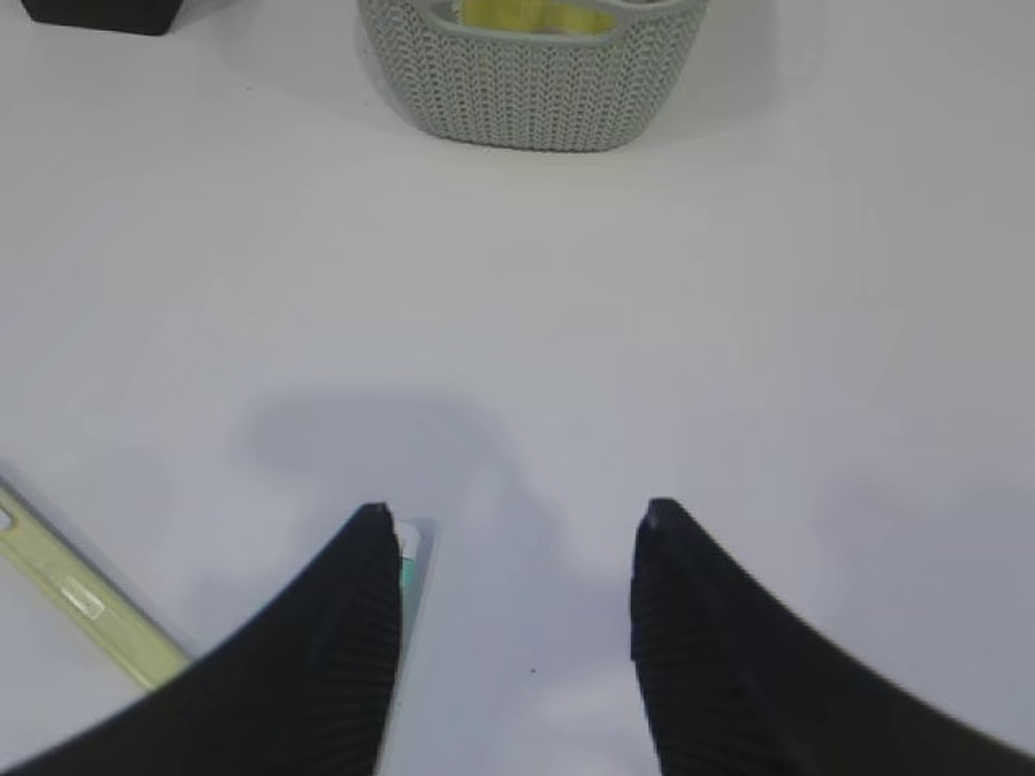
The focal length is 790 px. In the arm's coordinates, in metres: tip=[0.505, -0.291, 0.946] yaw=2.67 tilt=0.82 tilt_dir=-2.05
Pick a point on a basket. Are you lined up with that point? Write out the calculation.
Basket: pixel (511, 89)
Going straight down, the gripper lands at: (499, 618)
Offset right in the image: about 0.006 m
Offset up in the image: about 0.211 m
Image right, in the arm's axes = (cos(yaw), sin(yaw)) = (cos(2.67), sin(2.67)) = (-0.891, 0.454)
Image up, in the arm's axes = (-sin(yaw), cos(yaw)) = (-0.454, -0.891)
Move = offset right * image right + offset up * image up = 0.006 * (-0.891, 0.454) + 0.211 * (-0.454, -0.891) = (-0.101, -0.185) m
Goal = tip + move = (0.505, -0.291) + (-0.101, -0.185) = (0.404, -0.476) m
Length of the move = sqrt((-0.101)^2 + (-0.185)^2) = 0.211 m
Lined up (within 0.02 m)? 0.211 >= 0.02, so no
